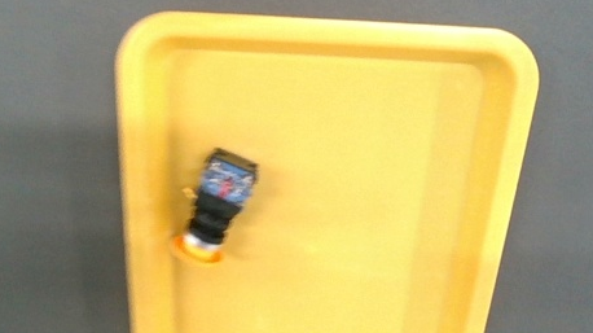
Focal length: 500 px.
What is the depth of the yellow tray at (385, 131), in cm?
34.9
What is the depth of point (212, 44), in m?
0.32
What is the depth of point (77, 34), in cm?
33.7
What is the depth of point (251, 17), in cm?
30.4
